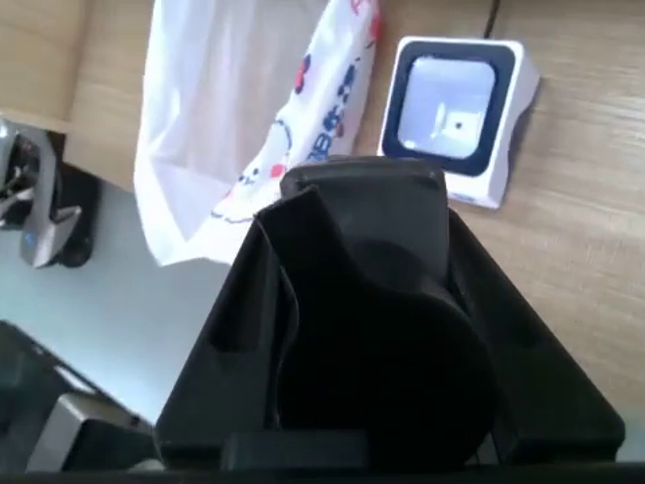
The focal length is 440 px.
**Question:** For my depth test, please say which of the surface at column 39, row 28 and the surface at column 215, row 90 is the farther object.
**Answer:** It would be the surface at column 39, row 28.

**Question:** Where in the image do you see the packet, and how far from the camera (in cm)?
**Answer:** column 234, row 128, 46.6 centimeters

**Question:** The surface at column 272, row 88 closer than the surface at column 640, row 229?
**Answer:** No

